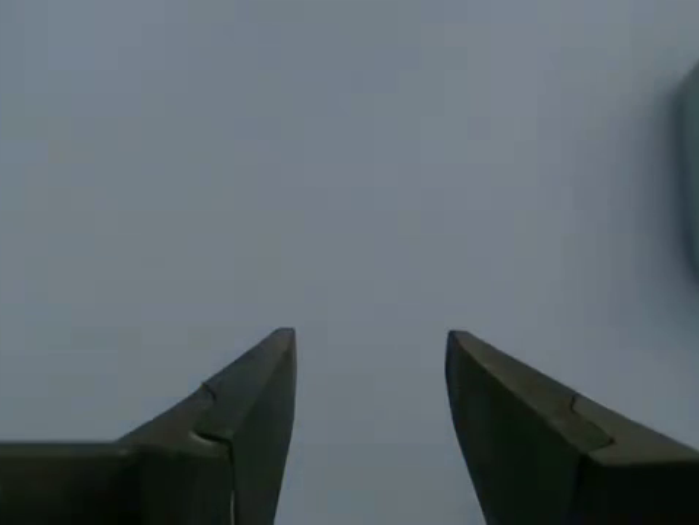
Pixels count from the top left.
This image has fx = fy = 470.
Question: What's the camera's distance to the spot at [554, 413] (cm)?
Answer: 6.9 centimetres.

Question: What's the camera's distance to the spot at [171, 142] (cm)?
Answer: 24.8 centimetres.

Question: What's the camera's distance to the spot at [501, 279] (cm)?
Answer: 23.4 centimetres.

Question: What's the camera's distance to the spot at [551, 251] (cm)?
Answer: 23.9 centimetres.

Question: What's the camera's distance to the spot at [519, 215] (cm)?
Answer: 24.4 centimetres.

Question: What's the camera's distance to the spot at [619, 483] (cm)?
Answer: 5.3 centimetres.

